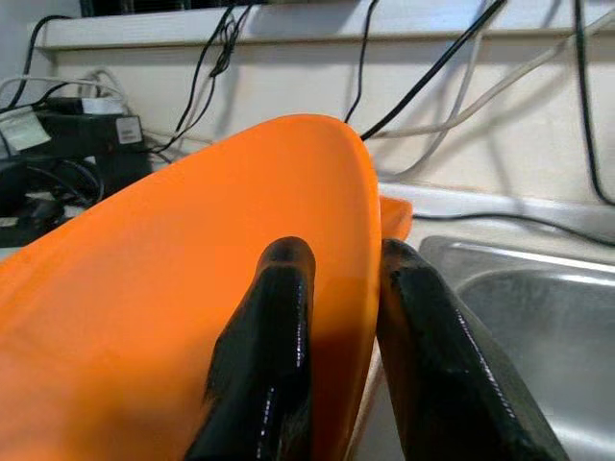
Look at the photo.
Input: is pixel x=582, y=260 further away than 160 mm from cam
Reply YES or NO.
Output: YES
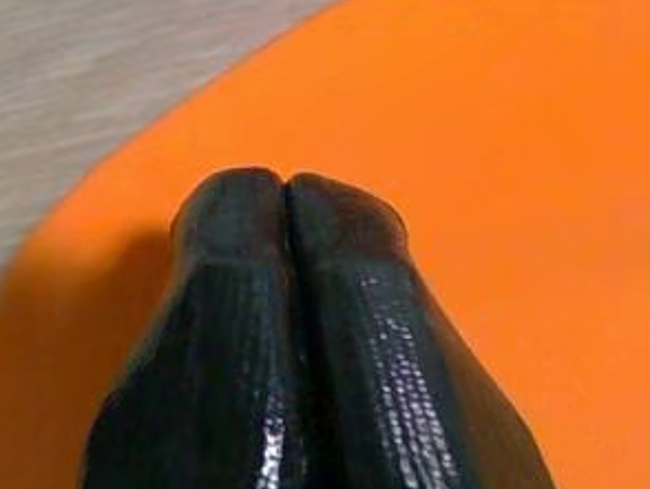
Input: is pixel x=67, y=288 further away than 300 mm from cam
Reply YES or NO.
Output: NO
